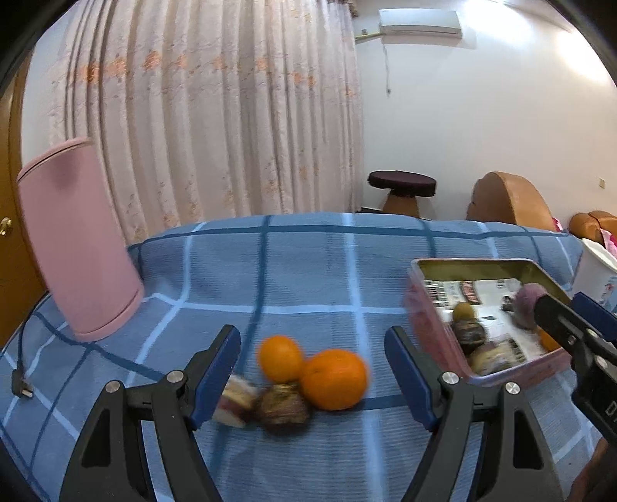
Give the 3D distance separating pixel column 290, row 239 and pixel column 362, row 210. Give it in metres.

2.38 m

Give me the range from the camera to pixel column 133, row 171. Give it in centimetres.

65 cm

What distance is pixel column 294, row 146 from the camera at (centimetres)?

137 cm

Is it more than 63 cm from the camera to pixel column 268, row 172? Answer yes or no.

yes

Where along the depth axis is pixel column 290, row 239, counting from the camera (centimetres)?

28 cm

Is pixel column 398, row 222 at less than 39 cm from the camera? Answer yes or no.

yes

